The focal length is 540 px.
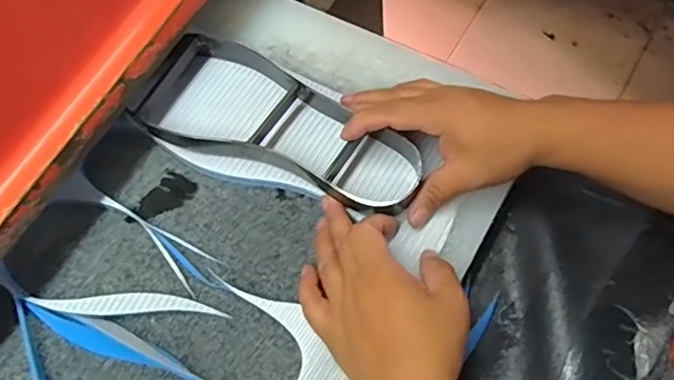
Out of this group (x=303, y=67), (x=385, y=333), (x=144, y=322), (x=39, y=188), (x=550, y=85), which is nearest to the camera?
(x=385, y=333)

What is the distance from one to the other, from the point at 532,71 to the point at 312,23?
1348 millimetres

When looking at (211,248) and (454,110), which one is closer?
(454,110)

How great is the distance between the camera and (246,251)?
0.429m

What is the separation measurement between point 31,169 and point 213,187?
0.134 m

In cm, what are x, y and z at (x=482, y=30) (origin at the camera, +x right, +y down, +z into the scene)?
(45.7, -50.2, 170.4)

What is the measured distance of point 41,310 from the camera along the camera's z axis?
415mm

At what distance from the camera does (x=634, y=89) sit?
5.047ft

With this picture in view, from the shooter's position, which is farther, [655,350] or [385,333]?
[655,350]

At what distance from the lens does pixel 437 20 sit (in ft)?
5.615

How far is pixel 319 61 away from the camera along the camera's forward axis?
486 millimetres

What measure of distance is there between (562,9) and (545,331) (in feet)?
5.045

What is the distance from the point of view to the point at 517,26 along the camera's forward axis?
1.692 metres

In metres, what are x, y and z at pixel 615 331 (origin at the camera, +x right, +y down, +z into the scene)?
(0.201, 0.102, 0.392)

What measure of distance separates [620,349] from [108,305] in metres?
0.376

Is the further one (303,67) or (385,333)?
(303,67)

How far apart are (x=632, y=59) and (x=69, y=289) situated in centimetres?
166.3

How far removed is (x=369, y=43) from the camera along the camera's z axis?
48.7 centimetres

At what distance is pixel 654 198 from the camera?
37.8cm

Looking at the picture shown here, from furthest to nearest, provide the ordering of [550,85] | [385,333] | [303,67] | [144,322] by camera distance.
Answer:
[550,85] → [303,67] → [144,322] → [385,333]

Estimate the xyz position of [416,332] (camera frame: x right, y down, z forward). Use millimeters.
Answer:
(49, 87, 331)

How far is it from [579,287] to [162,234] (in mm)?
327

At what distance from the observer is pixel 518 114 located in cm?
37.9
